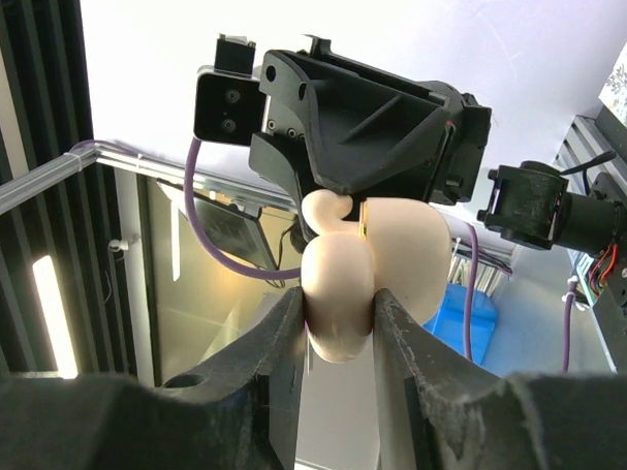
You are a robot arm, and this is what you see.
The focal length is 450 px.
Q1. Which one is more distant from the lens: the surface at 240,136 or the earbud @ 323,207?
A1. Farther: the surface at 240,136

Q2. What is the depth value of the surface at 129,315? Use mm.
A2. Estimated at 3637 mm.

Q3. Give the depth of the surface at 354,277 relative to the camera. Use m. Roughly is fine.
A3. About 0.13 m from the camera.

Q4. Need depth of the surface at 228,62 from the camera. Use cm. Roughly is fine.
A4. Roughly 27 cm from the viewpoint.

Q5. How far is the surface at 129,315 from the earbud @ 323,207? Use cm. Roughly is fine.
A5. Roughly 384 cm in a straight line.

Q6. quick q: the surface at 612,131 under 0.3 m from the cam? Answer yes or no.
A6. no

